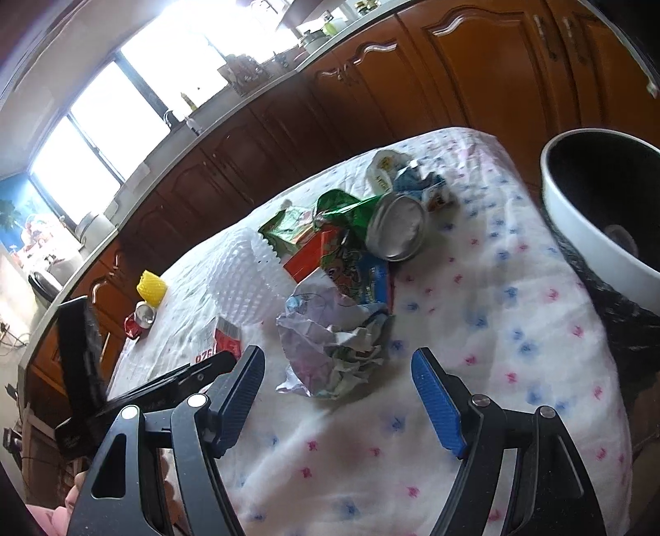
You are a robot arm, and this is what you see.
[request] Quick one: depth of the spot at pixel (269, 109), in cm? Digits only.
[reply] 114.3
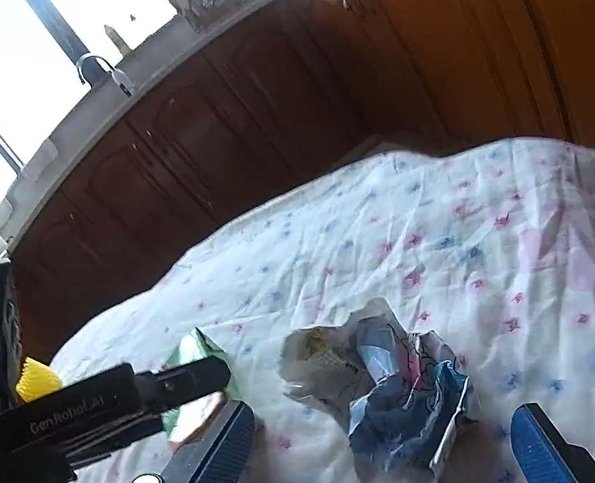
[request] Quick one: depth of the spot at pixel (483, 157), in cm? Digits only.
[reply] 23.3
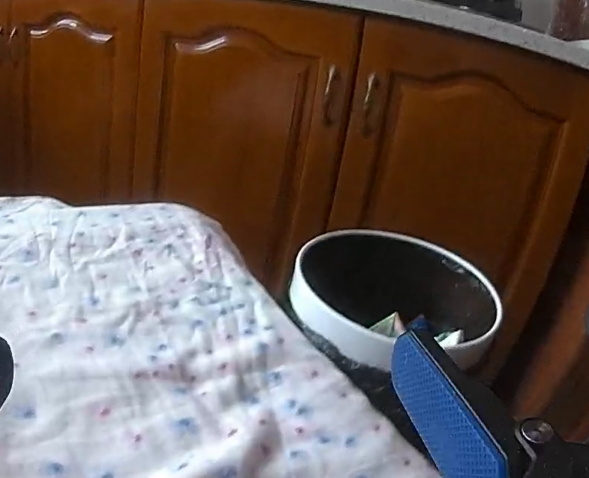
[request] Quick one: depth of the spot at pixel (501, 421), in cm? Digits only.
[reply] 7.9
